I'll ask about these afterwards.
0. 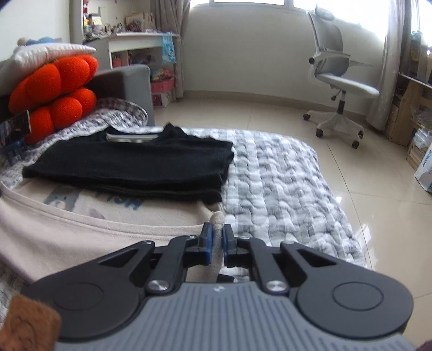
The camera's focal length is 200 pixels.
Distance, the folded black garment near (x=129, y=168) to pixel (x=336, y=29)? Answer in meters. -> 1.945 m
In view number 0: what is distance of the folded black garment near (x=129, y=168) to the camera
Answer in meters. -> 0.272 m
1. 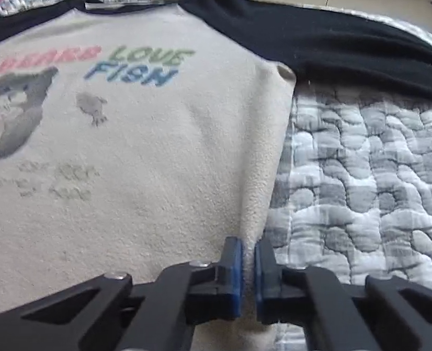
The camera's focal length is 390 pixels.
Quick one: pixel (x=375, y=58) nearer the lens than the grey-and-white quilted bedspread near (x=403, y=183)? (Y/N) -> N
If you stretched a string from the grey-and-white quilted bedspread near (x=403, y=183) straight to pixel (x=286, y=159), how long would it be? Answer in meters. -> 0.072 m
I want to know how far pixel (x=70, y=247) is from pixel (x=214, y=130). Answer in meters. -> 0.114 m
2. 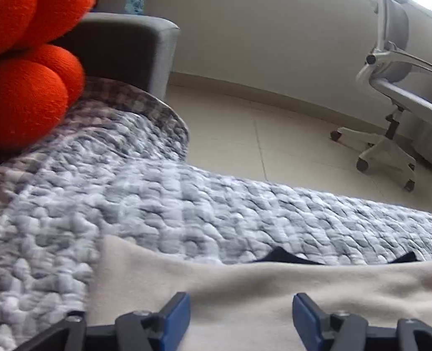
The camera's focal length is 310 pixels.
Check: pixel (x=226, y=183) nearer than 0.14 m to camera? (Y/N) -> N
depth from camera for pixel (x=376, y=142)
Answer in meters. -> 1.644 m
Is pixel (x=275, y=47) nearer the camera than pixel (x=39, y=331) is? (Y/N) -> N
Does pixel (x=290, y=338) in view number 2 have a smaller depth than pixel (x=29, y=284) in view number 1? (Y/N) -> Y
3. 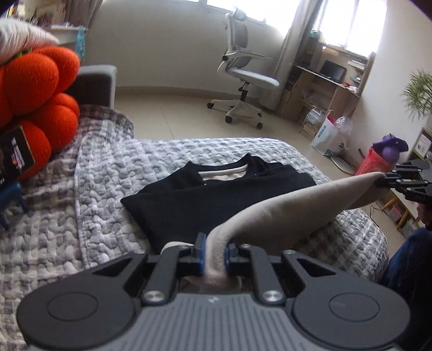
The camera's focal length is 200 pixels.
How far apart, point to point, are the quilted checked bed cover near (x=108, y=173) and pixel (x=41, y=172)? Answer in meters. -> 0.156 m
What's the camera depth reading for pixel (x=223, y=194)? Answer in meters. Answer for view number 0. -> 0.245 m
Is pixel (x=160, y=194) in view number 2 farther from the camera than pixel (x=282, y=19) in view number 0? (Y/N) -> N
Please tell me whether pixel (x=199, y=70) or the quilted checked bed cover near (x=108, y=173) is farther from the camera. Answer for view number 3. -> pixel (x=199, y=70)
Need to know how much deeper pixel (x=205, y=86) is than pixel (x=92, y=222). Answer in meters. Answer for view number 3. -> 1.835 m
